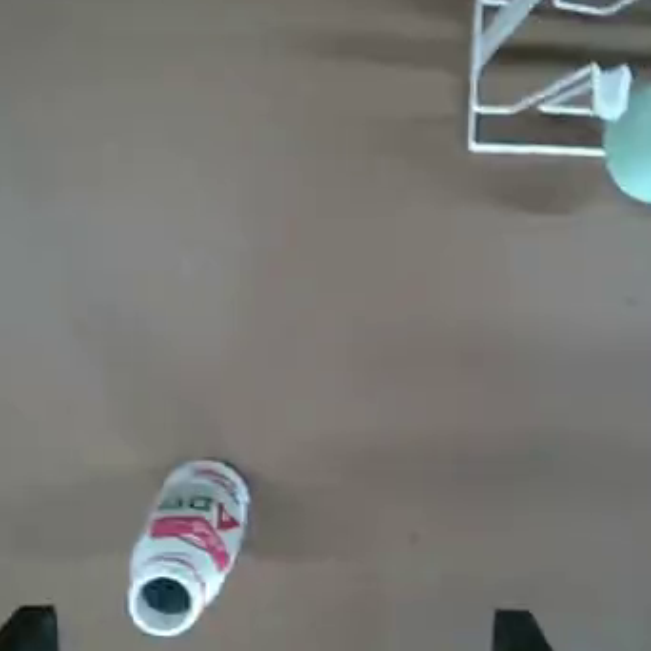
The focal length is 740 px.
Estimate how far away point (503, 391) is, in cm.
57.4
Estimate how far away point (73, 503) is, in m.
0.574
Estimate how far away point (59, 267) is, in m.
0.551
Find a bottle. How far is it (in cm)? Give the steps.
Position in the image: (193, 543)
Opposite edges: (143, 528), (232, 569)
Apparent size = sqrt((232 - 143)^2 + (569 - 528)^2) = 98 px
Actual size ≈ 5.8 cm
Depth = focal length * actual size / apparent size = 740 * 5.8 / 98 = 43.8 cm
